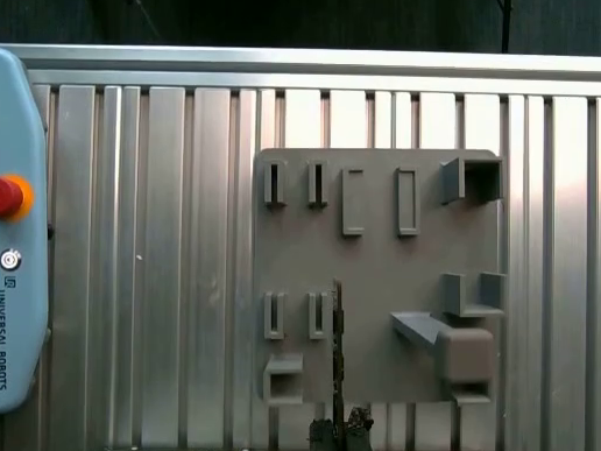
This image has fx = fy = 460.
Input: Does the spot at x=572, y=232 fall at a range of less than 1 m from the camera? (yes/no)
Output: yes
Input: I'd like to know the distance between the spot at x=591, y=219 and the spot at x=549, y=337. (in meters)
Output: 0.111 m
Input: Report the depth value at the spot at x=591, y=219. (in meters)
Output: 0.403 m
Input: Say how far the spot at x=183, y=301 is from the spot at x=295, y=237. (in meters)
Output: 0.111 m
